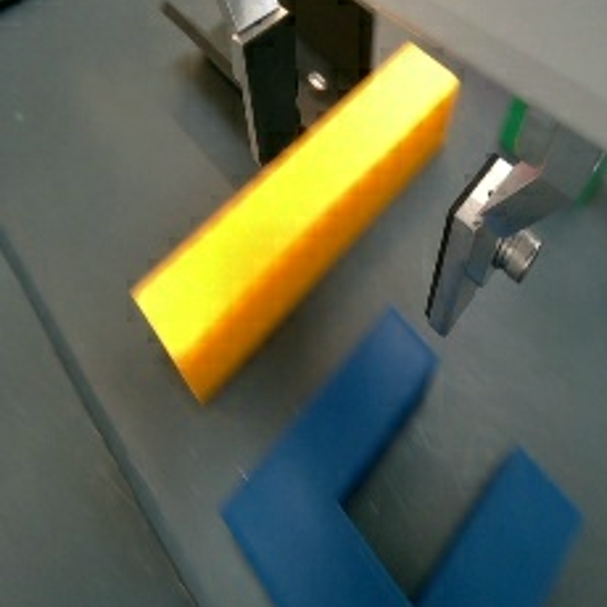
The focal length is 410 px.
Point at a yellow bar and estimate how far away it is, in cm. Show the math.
Position in the image: (223, 291)
Edges: (166, 348), (444, 70)
Span in pixels = sqrt((444 - 166)^2 + (348 - 70)^2) = 393 px
Real span ≈ 19.6 cm
Depth = focal length * real span / span in pixels = 410 * 19.6 / 393 = 20.4 cm
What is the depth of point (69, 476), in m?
0.173
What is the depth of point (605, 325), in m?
0.221
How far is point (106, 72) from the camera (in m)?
0.307
